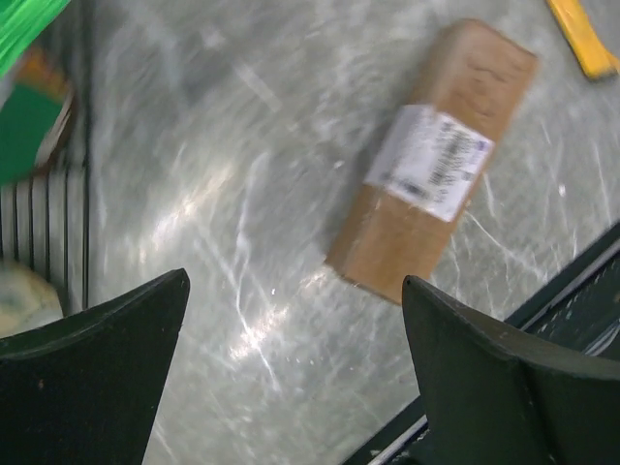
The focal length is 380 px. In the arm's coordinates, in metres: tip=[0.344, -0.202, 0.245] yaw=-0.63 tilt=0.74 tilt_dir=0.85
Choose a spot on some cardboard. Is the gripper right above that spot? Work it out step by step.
Cardboard: pixel (477, 77)
Where the gripper would land: (285, 218)
Error right in the image ≈ 0.151 m
Error up in the image ≈ 0.122 m
Image right, in the arm's axes = (cos(yaw), sin(yaw)) = (cos(-0.63), sin(-0.63)) = (0.808, -0.589)
Image up, in the arm's axes = (-sin(yaw), cos(yaw)) = (0.589, 0.808)
Move = error right × image right + error up × image up = 0.151 × (0.808, -0.589) + 0.122 × (0.589, 0.808) = (0.194, 0.010) m
Target = tip + move = (0.344, -0.202) + (0.194, 0.010) = (0.538, -0.192) m
Length of the move = √(0.194² + 0.010²) = 0.194 m
Lined up (within 0.02 m)? 0.194 ≥ 0.02, so no
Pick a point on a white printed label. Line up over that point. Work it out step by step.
White printed label: pixel (431, 167)
Where the gripper would land: (285, 218)
Error right in the image ≈ 0.118 m
Error up in the image ≈ 0.050 m
Image right, in the arm's axes = (cos(yaw), sin(yaw)) = (cos(-0.63), sin(-0.63)) = (0.808, -0.589)
Image up, in the arm's axes = (-sin(yaw), cos(yaw)) = (0.589, 0.808)
Move = error right × image right + error up × image up = 0.118 × (0.808, -0.589) + 0.050 × (0.589, 0.808) = (0.125, -0.029) m
Target = tip + move = (0.344, -0.202) + (0.125, -0.029) = (0.469, -0.231) m
Length of the move = √(0.125² + (-0.029)²) = 0.128 m
Lined up already (within 0.02 m)? 0.128 ≥ 0.02, so no
